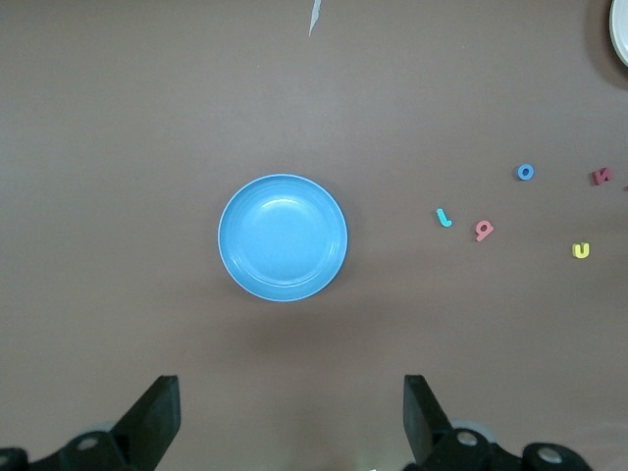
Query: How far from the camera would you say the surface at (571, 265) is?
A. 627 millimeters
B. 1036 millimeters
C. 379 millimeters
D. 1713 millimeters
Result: A. 627 millimeters
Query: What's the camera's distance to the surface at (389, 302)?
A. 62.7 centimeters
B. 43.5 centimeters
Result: A. 62.7 centimeters
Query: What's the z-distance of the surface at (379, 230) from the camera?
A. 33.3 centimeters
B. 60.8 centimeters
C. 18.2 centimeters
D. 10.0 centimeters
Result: B. 60.8 centimeters
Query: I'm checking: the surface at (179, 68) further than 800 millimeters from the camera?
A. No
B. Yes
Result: A. No
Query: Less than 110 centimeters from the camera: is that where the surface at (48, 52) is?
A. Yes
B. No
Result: A. Yes
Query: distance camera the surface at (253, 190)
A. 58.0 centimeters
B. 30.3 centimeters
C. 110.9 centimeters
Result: A. 58.0 centimeters
